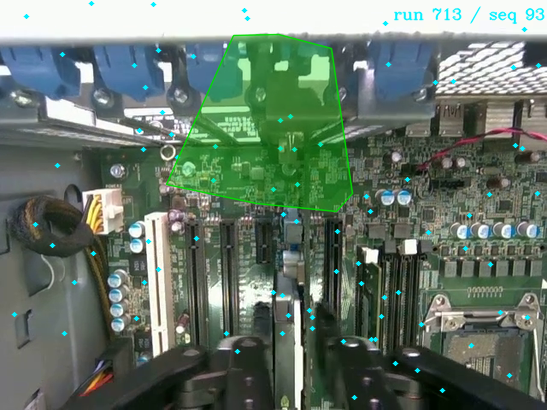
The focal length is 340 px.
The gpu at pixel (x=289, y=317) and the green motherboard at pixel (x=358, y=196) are 0.092 m apart.
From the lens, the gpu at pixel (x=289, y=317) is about 0.136 m away.
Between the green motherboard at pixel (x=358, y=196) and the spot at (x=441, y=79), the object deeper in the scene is the green motherboard at pixel (x=358, y=196).
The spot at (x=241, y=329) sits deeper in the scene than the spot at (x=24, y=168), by 0.062 m.
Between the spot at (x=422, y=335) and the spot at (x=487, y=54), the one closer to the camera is the spot at (x=487, y=54).
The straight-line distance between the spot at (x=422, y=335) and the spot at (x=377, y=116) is 0.171 m.
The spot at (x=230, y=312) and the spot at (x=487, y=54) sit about 0.177 m from each other.
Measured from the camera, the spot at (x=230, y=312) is 0.206 m away.
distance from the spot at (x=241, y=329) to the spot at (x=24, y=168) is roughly 0.142 m
